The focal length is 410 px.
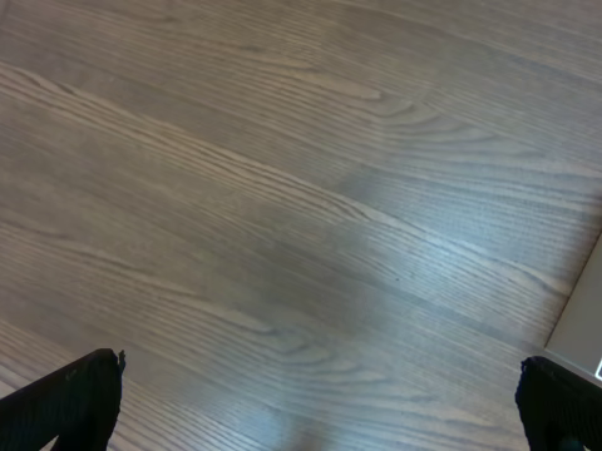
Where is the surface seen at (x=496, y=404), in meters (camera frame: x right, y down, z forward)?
(0.203, 0.186, 0.409)

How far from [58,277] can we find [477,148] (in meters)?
0.497

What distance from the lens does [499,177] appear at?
0.423m

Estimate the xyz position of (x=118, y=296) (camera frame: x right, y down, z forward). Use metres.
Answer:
(-0.208, 0.081, 0.475)

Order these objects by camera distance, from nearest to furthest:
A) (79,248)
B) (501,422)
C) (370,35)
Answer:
(501,422), (370,35), (79,248)

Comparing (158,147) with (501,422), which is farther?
(158,147)

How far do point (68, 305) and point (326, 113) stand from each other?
14.56 inches

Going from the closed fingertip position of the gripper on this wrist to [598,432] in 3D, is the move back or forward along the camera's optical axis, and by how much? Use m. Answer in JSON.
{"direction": "back", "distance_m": 0.029}

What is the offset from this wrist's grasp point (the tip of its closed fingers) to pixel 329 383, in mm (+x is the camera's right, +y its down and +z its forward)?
(26, 136, 340)

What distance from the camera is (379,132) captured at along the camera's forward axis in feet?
1.459

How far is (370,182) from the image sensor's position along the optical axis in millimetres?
442

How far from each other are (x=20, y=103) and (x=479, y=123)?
0.540 meters

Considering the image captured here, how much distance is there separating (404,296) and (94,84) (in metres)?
0.437

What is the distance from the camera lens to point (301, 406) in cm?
43.8

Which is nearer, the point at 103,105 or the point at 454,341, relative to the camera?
the point at 454,341

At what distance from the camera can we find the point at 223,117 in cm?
47.1

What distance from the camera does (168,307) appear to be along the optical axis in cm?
46.6

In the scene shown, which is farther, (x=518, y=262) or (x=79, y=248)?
(x=79, y=248)

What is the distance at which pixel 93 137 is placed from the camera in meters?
0.493

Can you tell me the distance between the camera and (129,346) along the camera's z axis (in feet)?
1.540

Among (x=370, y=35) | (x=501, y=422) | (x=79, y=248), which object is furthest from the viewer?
(x=79, y=248)

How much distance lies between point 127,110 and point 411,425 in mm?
476

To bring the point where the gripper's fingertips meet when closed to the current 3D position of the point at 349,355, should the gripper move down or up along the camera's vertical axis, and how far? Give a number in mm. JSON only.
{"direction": "down", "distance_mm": 105}

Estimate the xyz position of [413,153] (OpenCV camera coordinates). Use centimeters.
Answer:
(12.2, -7.9, 43.8)

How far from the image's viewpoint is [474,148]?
0.429 meters

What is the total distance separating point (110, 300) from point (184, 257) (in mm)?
100

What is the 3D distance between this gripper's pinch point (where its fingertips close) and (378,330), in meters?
0.354
